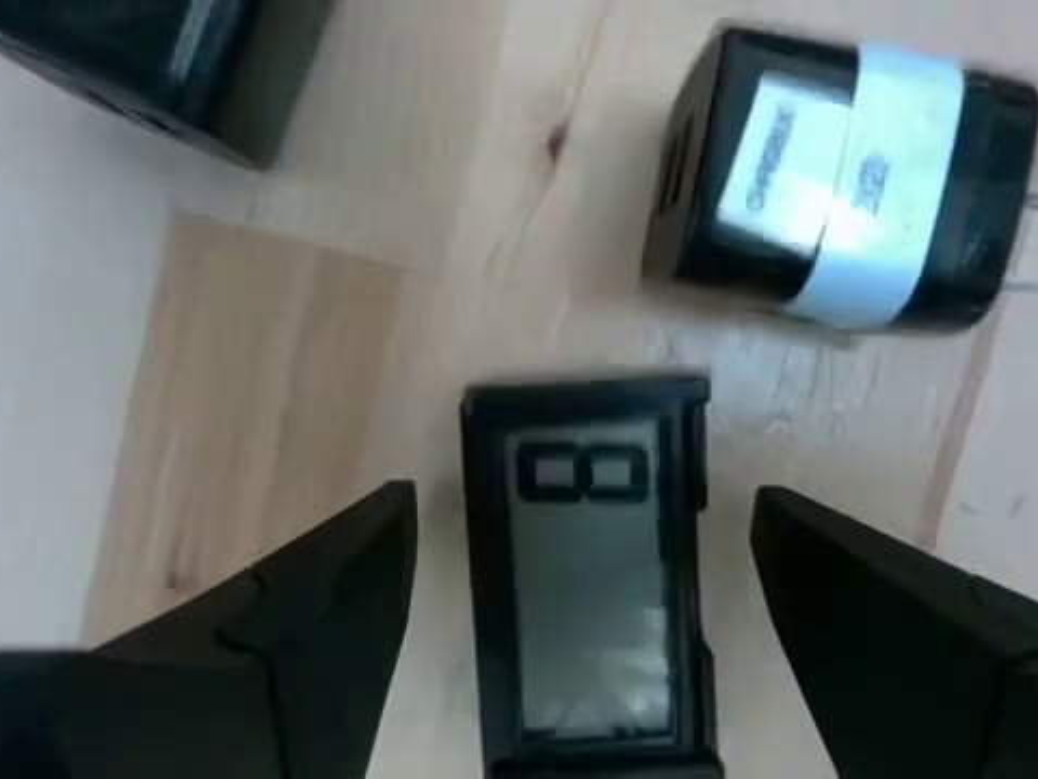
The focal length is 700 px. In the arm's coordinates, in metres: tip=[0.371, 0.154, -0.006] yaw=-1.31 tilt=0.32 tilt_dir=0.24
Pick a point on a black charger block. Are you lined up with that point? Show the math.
Black charger block: at (191, 65)
Where the gripper would land: (590, 512)
Offset right in the image ≈ -0.050 m
Offset up in the image ≈ 0.057 m
Image right, in the arm's axes = (cos(yaw), sin(yaw)) = (cos(-1.31), sin(-1.31)) = (0.258, -0.966)
Image up, in the arm's axes = (-sin(yaw), cos(yaw)) = (0.966, 0.258)
Move = offset right × image right + offset up × image up = -0.050 × (0.258, -0.966) + 0.057 × (0.966, 0.258) = (0.042, 0.063) m
Goal = tip + move = (0.371, 0.154) + (0.042, 0.063) = (0.413, 0.217) m
Length of the move = √(0.042² + 0.063²) = 0.076 m
Lined up (within 0.02 m)? 0.076 ≥ 0.02, so no
